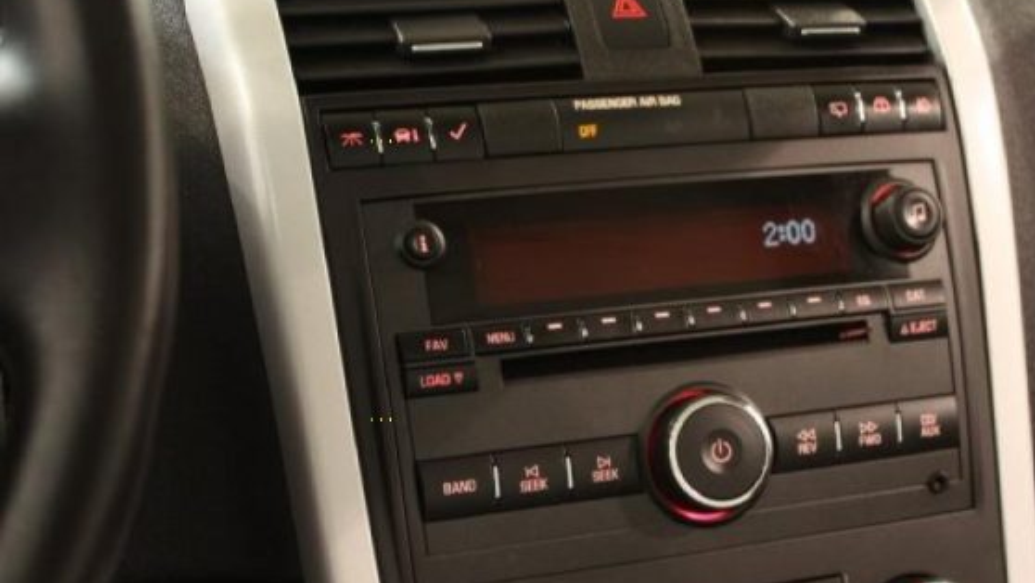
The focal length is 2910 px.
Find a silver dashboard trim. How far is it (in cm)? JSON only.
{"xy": [312, 320], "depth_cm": 96.0}
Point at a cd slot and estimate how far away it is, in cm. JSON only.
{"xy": [683, 348], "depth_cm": 100.3}
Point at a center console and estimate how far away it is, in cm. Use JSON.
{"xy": [648, 364], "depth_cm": 99.8}
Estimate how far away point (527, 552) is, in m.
0.983
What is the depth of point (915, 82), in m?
1.053
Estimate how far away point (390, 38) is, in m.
0.982
